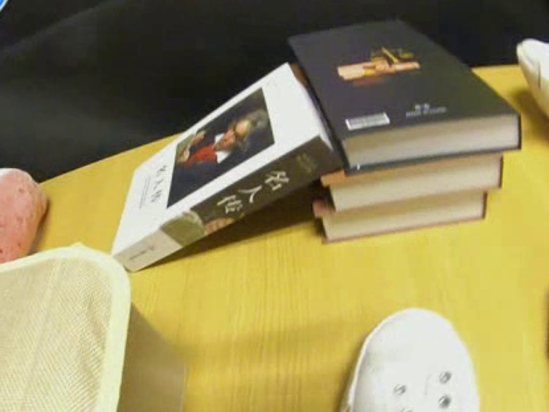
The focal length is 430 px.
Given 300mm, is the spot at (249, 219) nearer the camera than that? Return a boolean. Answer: False
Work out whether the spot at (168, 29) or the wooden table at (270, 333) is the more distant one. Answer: The spot at (168, 29).
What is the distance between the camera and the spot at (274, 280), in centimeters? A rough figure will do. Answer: 42cm.
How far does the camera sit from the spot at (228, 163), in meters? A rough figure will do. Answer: 0.43m.
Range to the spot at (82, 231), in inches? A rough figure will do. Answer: 23in.
